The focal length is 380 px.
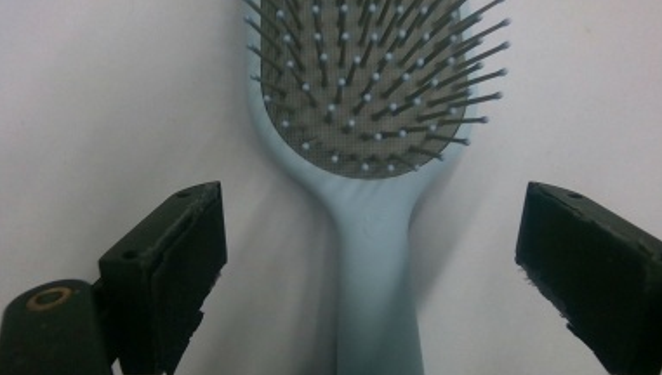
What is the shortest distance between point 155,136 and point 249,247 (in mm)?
48

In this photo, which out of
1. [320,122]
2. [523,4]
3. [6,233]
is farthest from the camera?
[523,4]

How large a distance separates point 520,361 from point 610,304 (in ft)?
0.237

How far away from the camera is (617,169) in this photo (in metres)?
0.136

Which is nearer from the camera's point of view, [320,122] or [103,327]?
[103,327]

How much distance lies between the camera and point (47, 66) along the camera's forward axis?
4.90 inches

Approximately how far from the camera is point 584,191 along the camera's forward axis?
0.440 ft

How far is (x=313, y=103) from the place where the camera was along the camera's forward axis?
0.309 feet

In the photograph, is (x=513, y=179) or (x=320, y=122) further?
(x=513, y=179)

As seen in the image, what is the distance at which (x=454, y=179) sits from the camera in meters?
0.131

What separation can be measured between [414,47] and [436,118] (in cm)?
1.9

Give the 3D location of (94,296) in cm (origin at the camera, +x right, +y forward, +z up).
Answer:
(-3.8, 6.2, -1.8)

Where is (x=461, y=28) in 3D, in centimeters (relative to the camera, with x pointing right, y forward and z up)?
(3.4, 9.7, 4.2)

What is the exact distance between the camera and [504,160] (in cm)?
13.3

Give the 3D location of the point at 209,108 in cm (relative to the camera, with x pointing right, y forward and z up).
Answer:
(-4.1, 12.7, 2.7)

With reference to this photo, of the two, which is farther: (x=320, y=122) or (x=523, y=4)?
(x=523, y=4)

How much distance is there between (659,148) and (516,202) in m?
0.062

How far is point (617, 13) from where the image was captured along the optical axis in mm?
142

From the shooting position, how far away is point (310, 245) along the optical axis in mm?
125

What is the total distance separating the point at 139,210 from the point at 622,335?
5.02 inches

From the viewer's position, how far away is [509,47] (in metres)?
0.137

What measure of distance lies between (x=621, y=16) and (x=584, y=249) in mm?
124

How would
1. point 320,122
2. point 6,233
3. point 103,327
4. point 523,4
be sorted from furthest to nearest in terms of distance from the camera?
1. point 523,4
2. point 6,233
3. point 320,122
4. point 103,327
